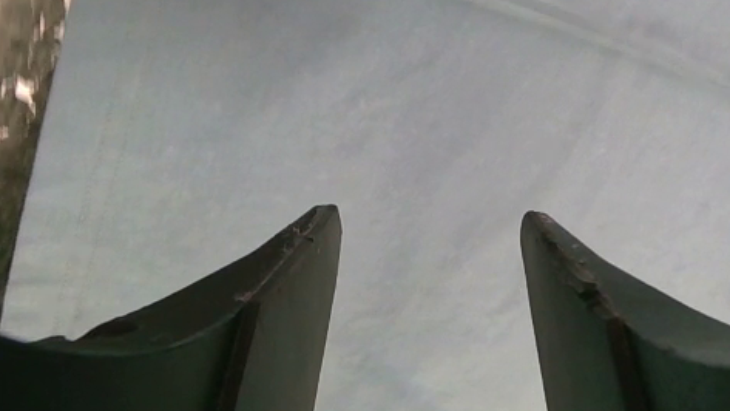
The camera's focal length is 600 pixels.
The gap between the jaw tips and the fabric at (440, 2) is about 9.5 centimetres.
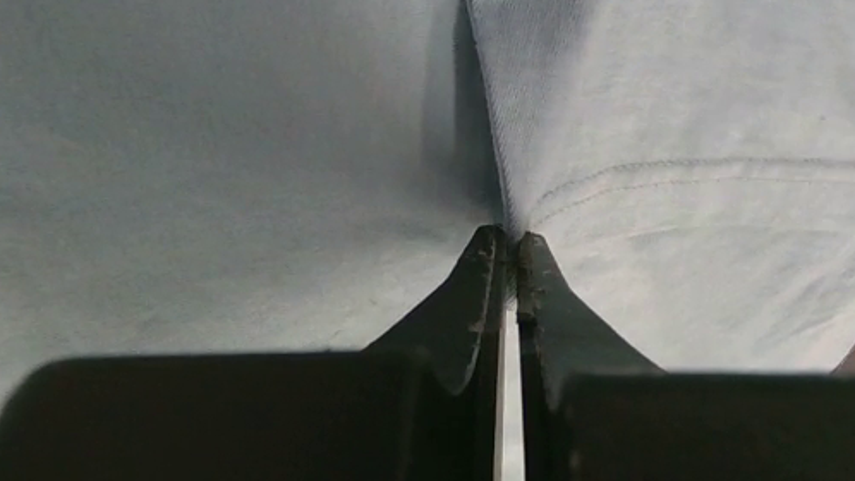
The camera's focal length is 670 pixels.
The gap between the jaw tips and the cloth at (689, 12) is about 7.0 centimetres.
